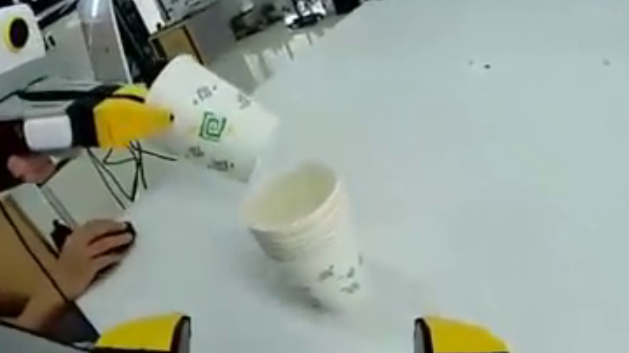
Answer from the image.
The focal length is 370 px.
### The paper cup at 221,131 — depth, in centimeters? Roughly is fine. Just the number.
23

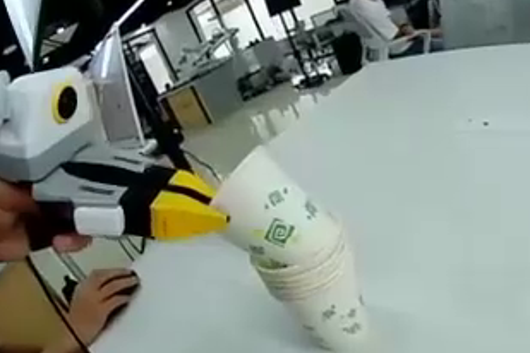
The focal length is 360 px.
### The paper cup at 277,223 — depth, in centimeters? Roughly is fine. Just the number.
23

